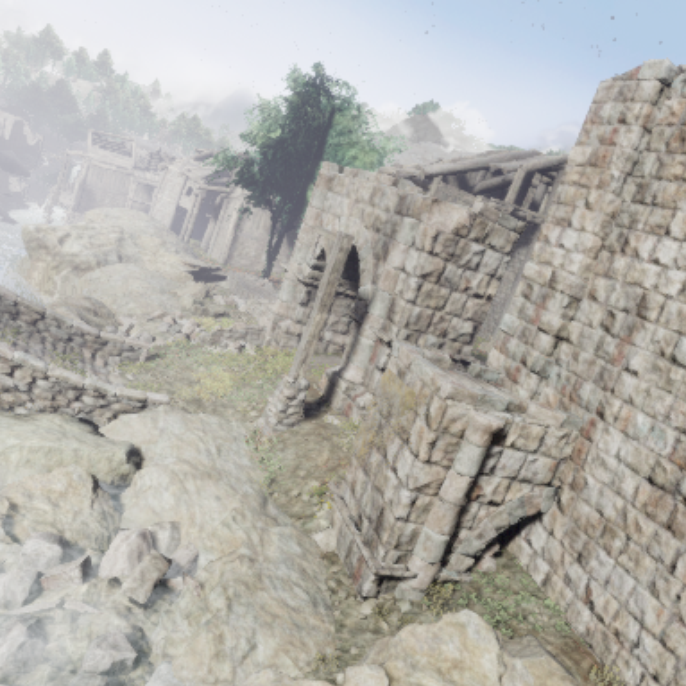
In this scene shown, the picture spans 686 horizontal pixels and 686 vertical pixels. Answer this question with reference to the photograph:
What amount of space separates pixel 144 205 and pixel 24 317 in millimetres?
57735

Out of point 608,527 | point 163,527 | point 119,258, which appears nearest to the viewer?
point 608,527

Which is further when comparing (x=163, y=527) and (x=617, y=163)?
(x=163, y=527)

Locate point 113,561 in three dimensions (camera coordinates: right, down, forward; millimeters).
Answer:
(-3489, 3343, 8825)

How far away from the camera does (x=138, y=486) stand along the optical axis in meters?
11.0

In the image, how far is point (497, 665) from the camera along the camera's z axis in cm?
559

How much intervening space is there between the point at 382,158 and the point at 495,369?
25188 millimetres

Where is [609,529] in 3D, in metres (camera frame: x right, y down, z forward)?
(3.95, 2.76, 8.31)

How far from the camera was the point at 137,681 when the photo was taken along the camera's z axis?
24.0 feet

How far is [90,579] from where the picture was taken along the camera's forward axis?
8454mm

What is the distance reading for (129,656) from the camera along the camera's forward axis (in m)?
7.43

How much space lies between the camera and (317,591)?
9008 mm

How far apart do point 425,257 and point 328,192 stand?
6278 millimetres

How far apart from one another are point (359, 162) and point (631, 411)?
2837 centimetres

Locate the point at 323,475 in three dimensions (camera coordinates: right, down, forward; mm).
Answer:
(-397, 2769, 11918)

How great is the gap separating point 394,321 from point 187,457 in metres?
5.76

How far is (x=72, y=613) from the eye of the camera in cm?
790

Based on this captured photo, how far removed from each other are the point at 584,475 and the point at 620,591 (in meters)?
1.75

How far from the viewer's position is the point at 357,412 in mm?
14174

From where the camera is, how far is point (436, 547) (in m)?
8.71

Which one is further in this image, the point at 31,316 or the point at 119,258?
the point at 119,258

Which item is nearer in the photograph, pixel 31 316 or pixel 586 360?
pixel 586 360

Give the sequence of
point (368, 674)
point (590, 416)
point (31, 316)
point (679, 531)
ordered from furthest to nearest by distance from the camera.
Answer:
point (31, 316) > point (590, 416) > point (679, 531) > point (368, 674)
